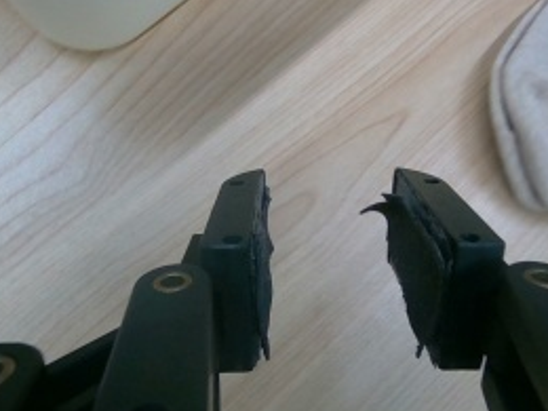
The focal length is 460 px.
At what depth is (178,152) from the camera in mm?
168

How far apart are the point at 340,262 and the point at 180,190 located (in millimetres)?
64

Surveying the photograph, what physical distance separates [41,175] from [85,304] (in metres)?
0.047

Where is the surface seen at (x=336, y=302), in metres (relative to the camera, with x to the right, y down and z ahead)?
(0.023, 0.035, 0.165)

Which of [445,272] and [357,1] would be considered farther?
[357,1]

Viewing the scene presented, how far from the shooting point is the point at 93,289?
0.159m

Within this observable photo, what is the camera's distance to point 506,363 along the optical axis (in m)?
0.072

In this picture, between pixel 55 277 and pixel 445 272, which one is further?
pixel 55 277

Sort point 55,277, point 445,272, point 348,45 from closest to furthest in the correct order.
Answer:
1. point 445,272
2. point 55,277
3. point 348,45

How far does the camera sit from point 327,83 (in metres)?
0.177

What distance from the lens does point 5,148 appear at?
163mm

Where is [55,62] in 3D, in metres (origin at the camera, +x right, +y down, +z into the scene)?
(-0.078, -0.052, 0.169)

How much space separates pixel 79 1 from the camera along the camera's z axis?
141 mm

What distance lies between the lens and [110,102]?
0.554 feet

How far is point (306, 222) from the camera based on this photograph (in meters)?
0.168

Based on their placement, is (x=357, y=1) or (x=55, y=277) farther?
(x=357, y=1)

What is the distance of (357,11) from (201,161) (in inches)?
3.42

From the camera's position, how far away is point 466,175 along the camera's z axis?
177mm

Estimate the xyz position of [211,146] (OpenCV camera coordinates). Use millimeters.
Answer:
(-22, -22, 170)

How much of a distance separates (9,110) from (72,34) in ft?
0.119

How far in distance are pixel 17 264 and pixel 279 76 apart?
11.4 cm

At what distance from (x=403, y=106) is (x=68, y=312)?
14.4 centimetres

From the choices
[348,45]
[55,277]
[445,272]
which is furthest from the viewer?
[348,45]
